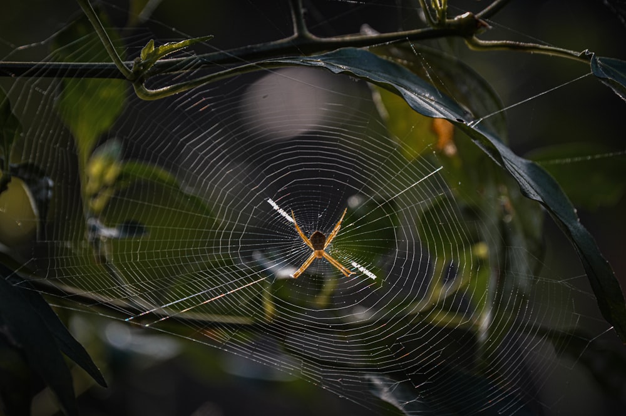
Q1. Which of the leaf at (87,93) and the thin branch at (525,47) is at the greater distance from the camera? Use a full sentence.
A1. Between the leaf at (87,93) and the thin branch at (525,47), the greater distance from the camera belongs to the leaf.

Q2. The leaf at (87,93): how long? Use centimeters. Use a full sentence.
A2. End to end, the leaf at (87,93) spans about 8.9 cm.

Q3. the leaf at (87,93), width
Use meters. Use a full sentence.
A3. The width of the leaf at (87,93) is 0.038 m.

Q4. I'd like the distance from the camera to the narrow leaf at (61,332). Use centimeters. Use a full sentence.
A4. Seen from the camera, the narrow leaf at (61,332) lies at a depth of 39.3 cm.

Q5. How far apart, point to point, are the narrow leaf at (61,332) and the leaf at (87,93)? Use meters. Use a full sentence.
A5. The straight-line distance between the narrow leaf at (61,332) and the leaf at (87,93) is 0.194 m.

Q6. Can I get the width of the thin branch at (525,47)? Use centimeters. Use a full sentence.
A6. Edge to edge, the thin branch at (525,47) spans 0.4 cm.

